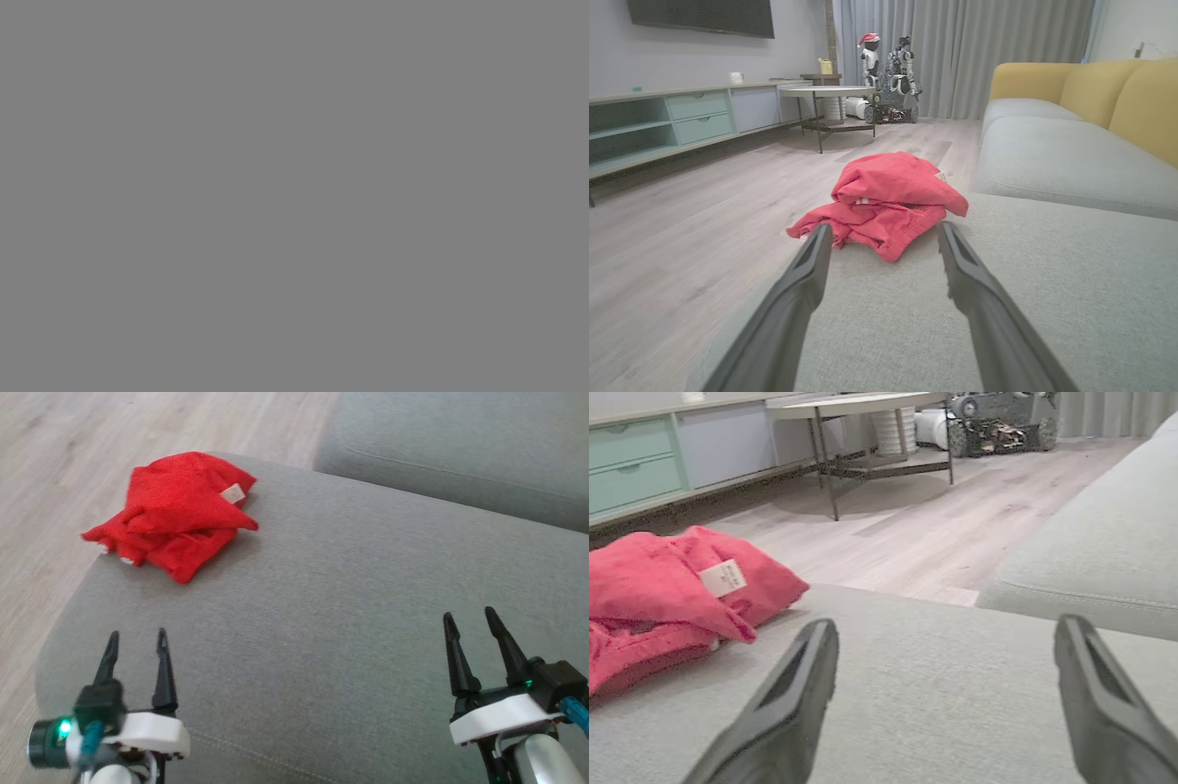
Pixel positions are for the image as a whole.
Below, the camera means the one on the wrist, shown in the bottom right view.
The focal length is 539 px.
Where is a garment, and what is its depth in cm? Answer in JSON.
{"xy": [642, 609], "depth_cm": 40.6}
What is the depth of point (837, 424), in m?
3.014
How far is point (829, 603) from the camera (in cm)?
54.6
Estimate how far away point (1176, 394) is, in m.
3.338
